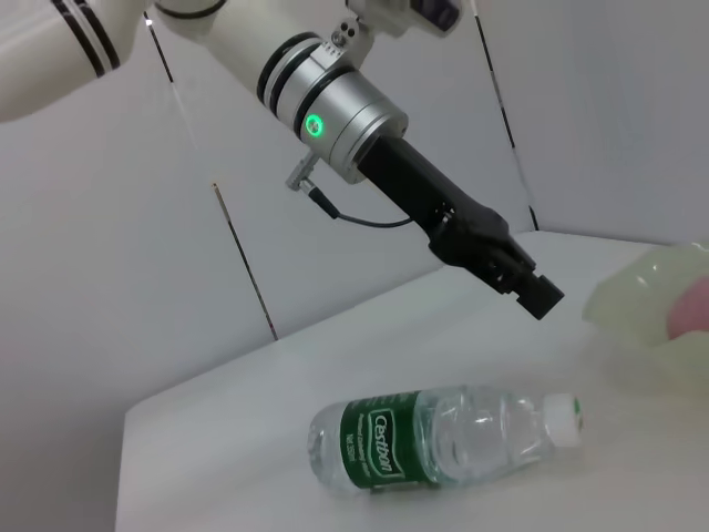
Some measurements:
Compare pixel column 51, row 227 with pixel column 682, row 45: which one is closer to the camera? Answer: pixel column 682, row 45
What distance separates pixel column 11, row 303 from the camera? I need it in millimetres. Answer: 794 millimetres
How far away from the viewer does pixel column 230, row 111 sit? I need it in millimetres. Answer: 825 millimetres
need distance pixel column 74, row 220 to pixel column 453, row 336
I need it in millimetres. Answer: 467 millimetres
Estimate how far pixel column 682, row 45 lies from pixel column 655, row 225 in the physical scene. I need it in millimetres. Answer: 199 millimetres
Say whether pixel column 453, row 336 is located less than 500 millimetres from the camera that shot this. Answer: no
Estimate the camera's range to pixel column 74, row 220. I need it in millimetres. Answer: 803 millimetres
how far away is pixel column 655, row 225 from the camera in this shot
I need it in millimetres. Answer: 719 millimetres
